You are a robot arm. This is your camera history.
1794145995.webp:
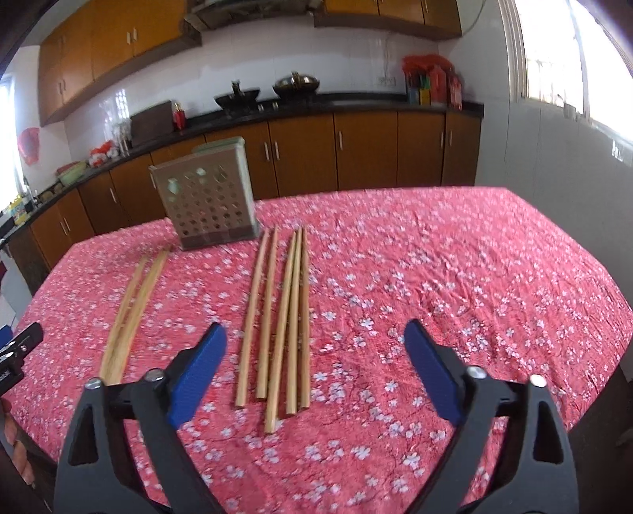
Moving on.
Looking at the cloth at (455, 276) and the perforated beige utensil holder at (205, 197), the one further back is the perforated beige utensil holder.
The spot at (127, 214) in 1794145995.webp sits 1.35 metres from the camera.
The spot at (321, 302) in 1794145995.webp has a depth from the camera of 0.25 metres.
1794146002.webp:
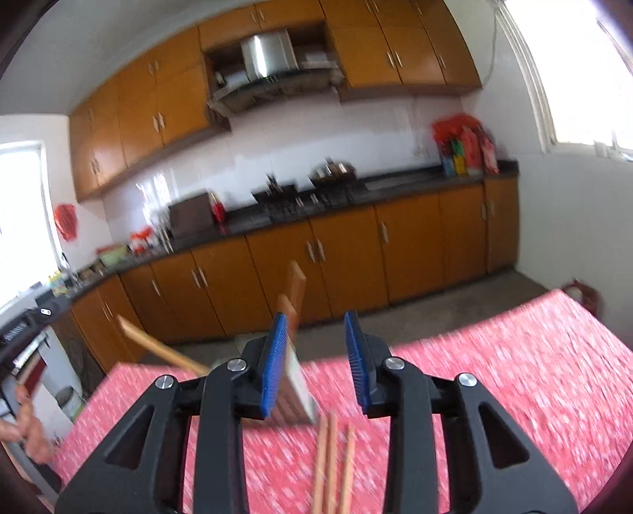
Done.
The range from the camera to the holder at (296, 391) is 0.28 metres.
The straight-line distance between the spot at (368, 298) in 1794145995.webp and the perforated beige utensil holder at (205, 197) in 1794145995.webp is 0.25 metres.
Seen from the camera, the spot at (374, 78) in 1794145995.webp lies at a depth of 1.59 metres.
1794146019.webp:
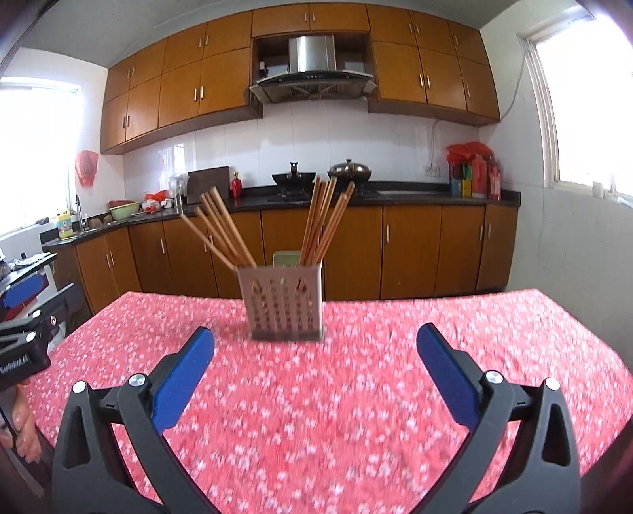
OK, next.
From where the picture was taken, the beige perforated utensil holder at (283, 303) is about 0.39 metres away.
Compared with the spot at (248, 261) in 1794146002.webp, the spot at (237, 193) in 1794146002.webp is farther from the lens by 0.43 metres.
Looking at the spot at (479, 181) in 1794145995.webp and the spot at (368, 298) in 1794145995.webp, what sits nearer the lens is the spot at (368, 298) in 1794145995.webp.
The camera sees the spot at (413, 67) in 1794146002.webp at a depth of 1.23 metres.
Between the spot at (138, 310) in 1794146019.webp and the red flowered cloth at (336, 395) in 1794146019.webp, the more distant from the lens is the spot at (138, 310) in 1794146019.webp.
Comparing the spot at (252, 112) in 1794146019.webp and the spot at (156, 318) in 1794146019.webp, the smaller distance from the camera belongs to the spot at (156, 318) in 1794146019.webp.
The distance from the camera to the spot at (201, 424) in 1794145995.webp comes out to 0.15 metres.
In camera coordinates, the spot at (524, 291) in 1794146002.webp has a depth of 1.27 metres.
